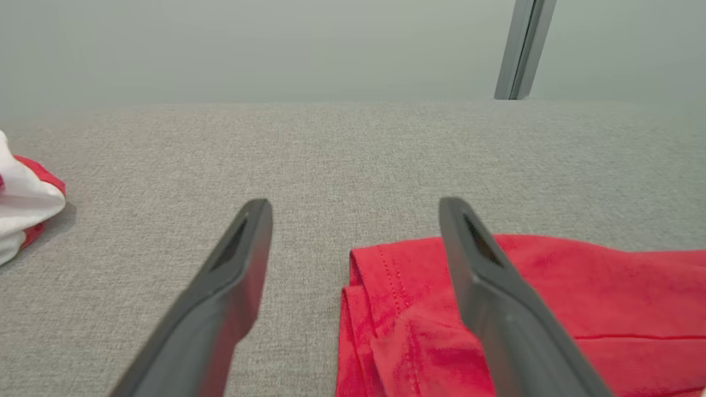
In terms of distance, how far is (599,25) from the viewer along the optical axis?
2.145 feet

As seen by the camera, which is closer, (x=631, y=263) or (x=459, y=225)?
(x=459, y=225)

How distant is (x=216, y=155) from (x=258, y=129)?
0.05 meters

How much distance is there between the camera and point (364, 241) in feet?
0.76

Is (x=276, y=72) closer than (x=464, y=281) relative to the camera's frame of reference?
No

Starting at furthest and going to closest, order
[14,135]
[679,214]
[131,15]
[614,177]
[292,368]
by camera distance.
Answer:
[131,15], [14,135], [614,177], [679,214], [292,368]

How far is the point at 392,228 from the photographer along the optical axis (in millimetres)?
240

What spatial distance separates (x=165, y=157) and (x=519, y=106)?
32.1 centimetres

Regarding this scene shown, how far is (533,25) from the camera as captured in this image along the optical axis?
659 mm

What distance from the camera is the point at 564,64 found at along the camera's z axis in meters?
0.70

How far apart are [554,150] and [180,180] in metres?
0.27

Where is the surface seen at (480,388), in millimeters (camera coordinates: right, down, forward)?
(46, 68, 151)

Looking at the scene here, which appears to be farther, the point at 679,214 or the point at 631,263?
the point at 679,214

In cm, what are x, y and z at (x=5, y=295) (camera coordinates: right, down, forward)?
(-16.9, 4.8, 20.7)

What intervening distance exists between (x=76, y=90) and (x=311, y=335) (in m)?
0.69

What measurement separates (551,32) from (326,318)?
66.6 cm

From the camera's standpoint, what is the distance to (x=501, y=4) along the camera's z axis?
0.62 meters

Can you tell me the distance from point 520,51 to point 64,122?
64.6 centimetres

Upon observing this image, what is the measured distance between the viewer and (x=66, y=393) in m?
0.17

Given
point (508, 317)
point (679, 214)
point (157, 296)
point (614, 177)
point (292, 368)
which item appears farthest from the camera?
point (614, 177)

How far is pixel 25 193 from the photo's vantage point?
0.723ft

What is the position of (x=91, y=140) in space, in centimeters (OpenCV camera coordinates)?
(-20.8, -4.6, 33.6)

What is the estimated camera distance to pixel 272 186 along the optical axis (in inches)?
10.87
